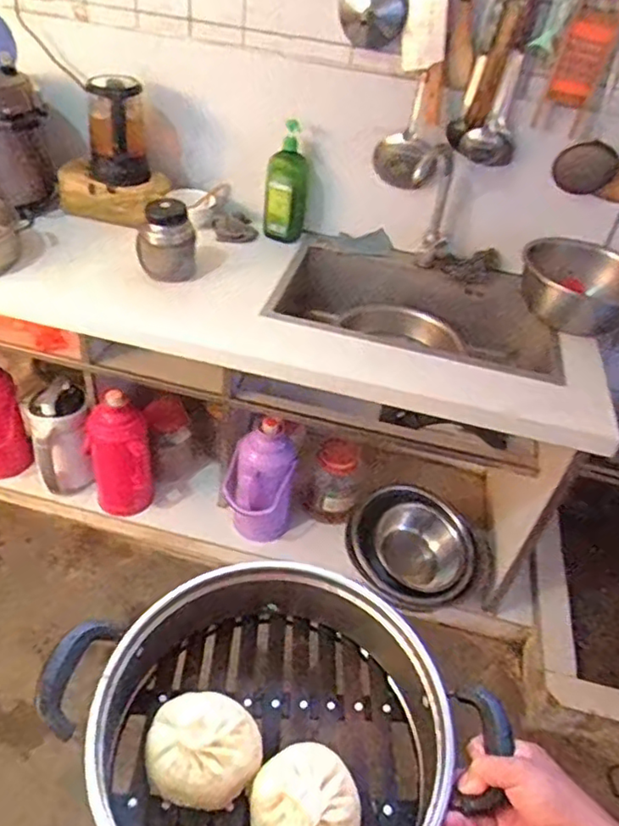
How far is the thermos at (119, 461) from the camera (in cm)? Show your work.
Edge pixels: (110, 388), (126, 517)
Real span across the line of sight ~ 34.0 cm
Apparent span = sqrt((126 - 110)**2 + (517 - 388)**2) = 130 px
Focal length ~ 600 px
Depth = focal length * real span / apparent span = 600 * 34.0 / 130 = 156.9 cm
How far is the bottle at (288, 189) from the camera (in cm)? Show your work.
Edge pixels: (292, 119), (282, 243)
Real span across the line of sight ~ 29.9 cm
Apparent span = sqrt((292 - 282)**2 + (243 - 119)**2) = 124 px
Depth = focal length * real span / apparent span = 600 * 29.9 / 124 = 144.7 cm
